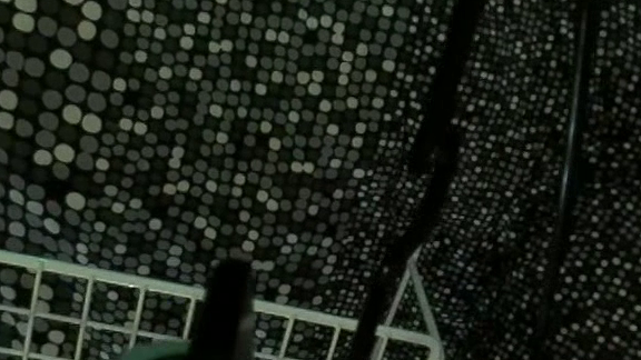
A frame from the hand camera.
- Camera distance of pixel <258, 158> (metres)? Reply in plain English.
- 0.571 metres, roughly.
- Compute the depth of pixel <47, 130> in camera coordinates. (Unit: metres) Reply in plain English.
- The depth is 0.545 metres.
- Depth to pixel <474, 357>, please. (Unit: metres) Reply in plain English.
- Looks like 0.610 metres.
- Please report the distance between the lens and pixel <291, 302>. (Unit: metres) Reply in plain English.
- The camera is 0.610 metres from pixel <291, 302>.
